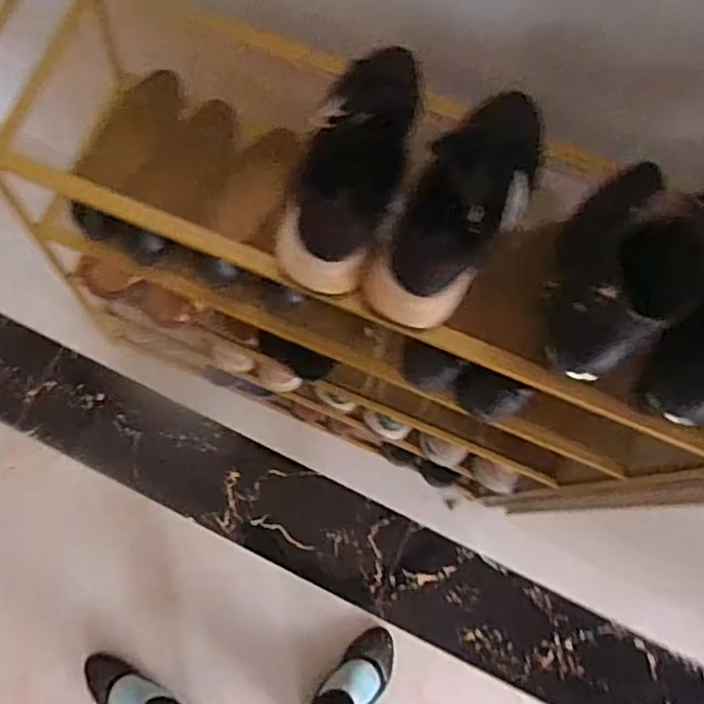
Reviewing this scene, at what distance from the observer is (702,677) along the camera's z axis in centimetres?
122.7

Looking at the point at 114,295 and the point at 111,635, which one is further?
the point at 111,635

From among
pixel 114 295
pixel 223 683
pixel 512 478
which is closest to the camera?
pixel 114 295

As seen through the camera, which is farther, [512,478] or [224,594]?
[224,594]

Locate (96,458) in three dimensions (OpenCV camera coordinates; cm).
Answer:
(-49.0, 20.4, 118.2)

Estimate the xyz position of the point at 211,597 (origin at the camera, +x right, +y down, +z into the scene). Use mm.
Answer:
(-261, 452, 1155)

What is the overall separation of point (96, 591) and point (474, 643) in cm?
69.1

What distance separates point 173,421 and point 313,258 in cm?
71.8

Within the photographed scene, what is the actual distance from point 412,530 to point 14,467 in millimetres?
756

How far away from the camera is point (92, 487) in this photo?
1.168 metres

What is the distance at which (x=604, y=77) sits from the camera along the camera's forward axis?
2.298 feet

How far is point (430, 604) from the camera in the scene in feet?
3.959

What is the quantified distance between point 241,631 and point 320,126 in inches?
36.24

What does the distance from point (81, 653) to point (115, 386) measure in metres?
0.485

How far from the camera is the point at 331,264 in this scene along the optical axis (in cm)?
60.7

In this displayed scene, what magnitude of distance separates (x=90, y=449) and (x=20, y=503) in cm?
15.9

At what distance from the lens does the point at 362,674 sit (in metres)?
1.118

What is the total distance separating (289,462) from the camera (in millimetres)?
1244

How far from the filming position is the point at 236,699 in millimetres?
1111

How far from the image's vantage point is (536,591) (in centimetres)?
123.7

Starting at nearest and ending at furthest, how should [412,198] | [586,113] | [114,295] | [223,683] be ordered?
[412,198]
[586,113]
[114,295]
[223,683]

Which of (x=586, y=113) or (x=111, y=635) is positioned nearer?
(x=586, y=113)

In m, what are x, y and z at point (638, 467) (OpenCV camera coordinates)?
(0.306, 0.129, 0.770)
